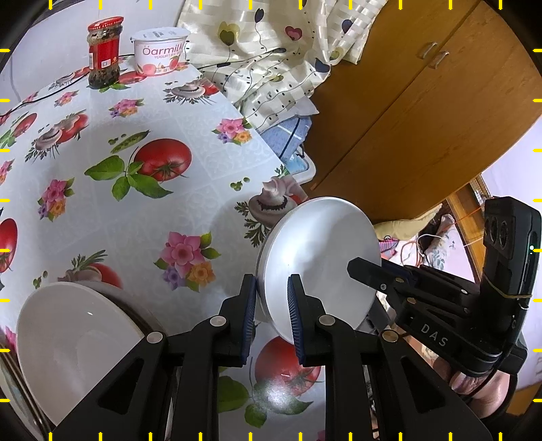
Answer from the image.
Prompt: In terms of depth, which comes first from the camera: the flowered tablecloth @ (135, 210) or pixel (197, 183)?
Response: flowered tablecloth @ (135, 210)

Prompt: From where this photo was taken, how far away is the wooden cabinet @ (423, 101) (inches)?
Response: 18.8

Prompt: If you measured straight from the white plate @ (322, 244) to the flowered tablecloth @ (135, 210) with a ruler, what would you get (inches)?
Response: 7.0

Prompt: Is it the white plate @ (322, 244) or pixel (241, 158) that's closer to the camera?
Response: white plate @ (322, 244)

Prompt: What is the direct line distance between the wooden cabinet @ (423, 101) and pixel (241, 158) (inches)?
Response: 28.1

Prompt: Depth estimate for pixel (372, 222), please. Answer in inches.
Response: 34.8

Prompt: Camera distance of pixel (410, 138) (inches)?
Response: 23.3

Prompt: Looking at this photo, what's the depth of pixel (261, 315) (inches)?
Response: 6.9

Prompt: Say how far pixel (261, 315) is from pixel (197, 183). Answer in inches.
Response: 5.8

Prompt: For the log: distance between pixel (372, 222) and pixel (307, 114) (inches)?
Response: 21.8

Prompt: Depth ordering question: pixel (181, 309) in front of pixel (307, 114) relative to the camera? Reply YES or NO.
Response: YES.

